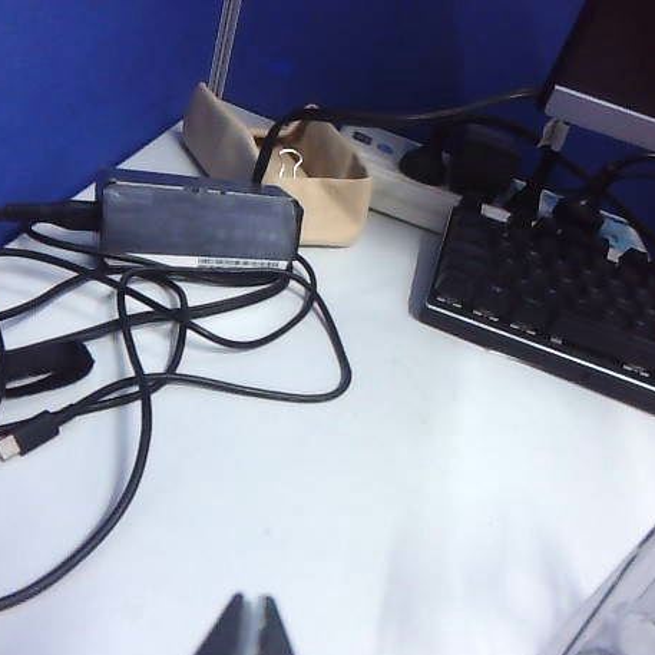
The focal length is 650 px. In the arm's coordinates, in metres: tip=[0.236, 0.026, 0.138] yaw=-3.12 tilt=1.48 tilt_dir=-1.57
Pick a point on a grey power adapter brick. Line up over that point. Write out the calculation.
Grey power adapter brick: at (178, 221)
Spot straight below the gripper: below the image
Gap right in the image ≈ -0.051 m
Gap up in the image ≈ 0.274 m
Image right, in the arm's axes = (cos(yaw), sin(yaw)) = (cos(-3.12), sin(-3.12)) = (-1.000, -0.022)
Image up, in the arm's axes = (-sin(yaw), cos(yaw)) = (0.022, -1.000)
Move = gap right × image right + gap up × image up = -0.051 × (-1.000, -0.022) + 0.274 × (0.022, -1.000) = (0.057, -0.273) m
New position = tip + move = (0.236, 0.026) + (0.057, -0.273) = (0.293, -0.247) m
Length of the move = √(0.057² + (-0.273)²) = 0.279 m
Lined up before the move (within 0.02 m)? 0.279 ≥ 0.02, so no
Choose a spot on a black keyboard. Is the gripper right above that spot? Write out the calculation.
Black keyboard: at (642, 330)
Spot straight below the gripper: below the image
Gap right in the image ≈ 0.239 m
Gap up in the image ≈ 0.289 m
Image right, in the arm's axes = (cos(yaw), sin(yaw)) = (cos(-3.12), sin(-3.12)) = (-1.000, -0.022)
Image up, in the arm's axes = (-sin(yaw), cos(yaw)) = (0.022, -1.000)
Move = gap right × image right + gap up × image up = 0.239 × (-1.000, -0.022) + 0.289 × (0.022, -1.000) = (-0.233, -0.294) m
New position = tip + move = (0.236, 0.026) + (-0.233, -0.294) = (0.003, -0.268) m
Length of the move = √((-0.233)² + (-0.294)²) = 0.375 m
Lined up (within 0.02 m)? 0.375 ≥ 0.02, so no
